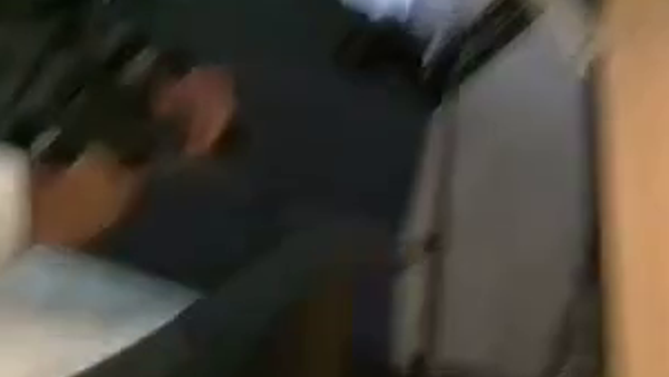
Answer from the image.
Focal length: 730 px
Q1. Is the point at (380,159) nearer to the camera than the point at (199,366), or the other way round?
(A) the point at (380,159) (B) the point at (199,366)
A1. B

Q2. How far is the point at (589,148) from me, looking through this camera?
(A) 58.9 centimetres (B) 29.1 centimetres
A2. A

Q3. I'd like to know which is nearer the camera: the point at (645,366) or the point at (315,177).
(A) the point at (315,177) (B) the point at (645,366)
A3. B

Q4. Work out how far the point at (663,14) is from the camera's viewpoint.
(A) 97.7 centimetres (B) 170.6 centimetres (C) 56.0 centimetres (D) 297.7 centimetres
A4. C

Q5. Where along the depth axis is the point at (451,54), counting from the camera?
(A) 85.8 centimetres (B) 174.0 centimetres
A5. A

